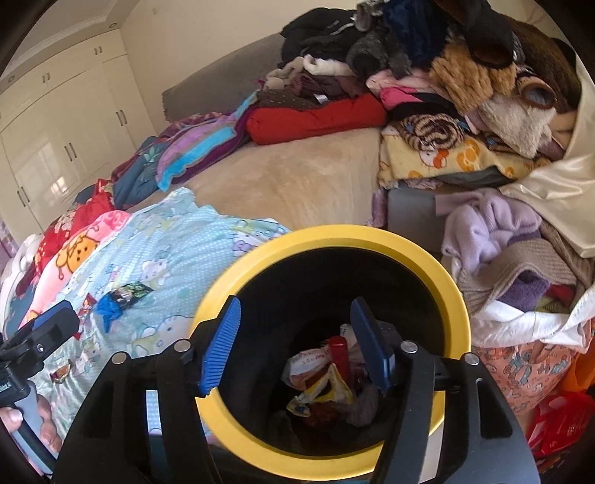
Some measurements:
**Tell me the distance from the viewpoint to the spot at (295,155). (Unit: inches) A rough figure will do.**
24 inches

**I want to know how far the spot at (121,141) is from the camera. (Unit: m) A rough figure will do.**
2.03 metres

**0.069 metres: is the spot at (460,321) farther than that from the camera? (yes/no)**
yes

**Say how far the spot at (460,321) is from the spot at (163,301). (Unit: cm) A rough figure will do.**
38 centimetres

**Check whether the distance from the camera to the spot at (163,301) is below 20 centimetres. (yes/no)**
no

